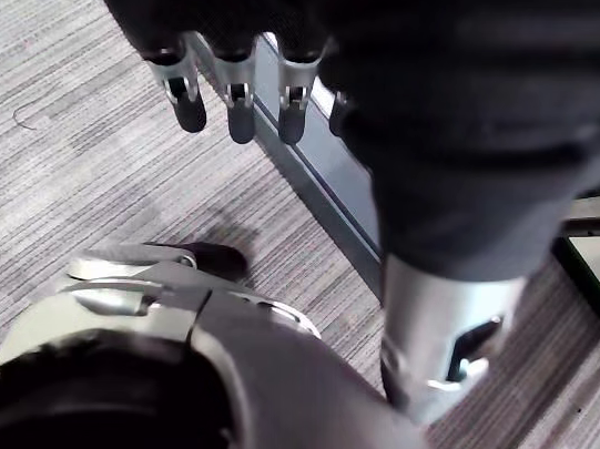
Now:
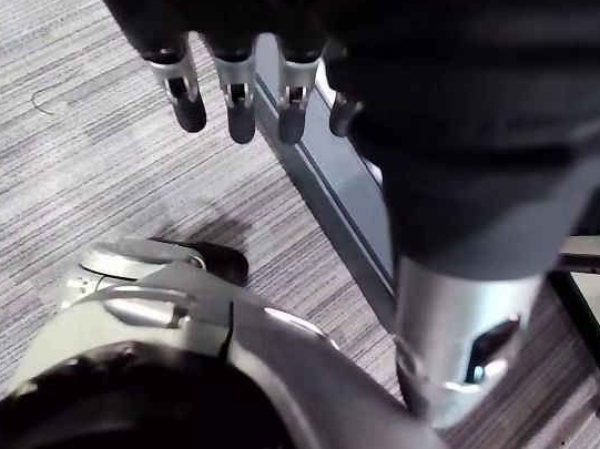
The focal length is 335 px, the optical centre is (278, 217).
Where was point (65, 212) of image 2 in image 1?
[58, 225]
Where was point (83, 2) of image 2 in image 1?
[55, 16]
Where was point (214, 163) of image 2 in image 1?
[201, 163]
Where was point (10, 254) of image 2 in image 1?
[6, 272]
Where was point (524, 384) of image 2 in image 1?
[533, 354]
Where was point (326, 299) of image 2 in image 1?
[326, 288]
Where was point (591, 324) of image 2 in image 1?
[596, 288]
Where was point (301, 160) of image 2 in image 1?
[286, 150]
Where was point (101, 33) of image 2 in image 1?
[76, 45]
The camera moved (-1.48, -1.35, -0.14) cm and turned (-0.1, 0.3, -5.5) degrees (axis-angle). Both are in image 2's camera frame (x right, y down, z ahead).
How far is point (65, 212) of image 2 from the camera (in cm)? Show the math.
Same point in image 1: (58, 225)
Lens distortion: small
With the camera's turn undone = (58, 225) rotated by (0.1, -0.3, 5.5) degrees = (56, 203)
Shift in x = 56 − 65 = -9 px, too small to triangulate
Estimated depth ≈ 52.9 cm
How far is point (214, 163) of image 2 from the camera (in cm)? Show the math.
Same point in image 1: (201, 163)
Lens distortion: small
With the camera's turn undone = (201, 163) rotated by (0.1, -0.3, 5.5) degrees = (205, 155)
Shift in x = 205 − 214 = -9 px, too small to triangulate
Estimated depth ≈ 58.1 cm
